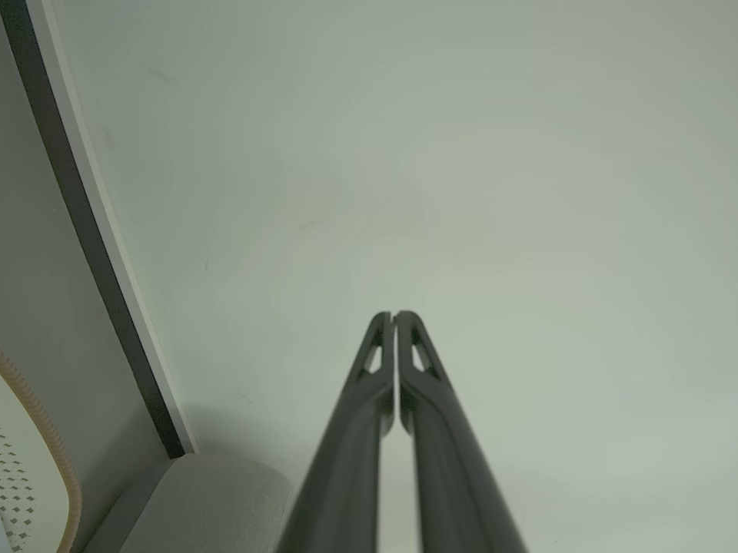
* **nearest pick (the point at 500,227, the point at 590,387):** the point at 500,227
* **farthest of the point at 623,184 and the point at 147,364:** the point at 147,364
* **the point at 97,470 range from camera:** 649 millimetres
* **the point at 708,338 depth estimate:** 626 millimetres
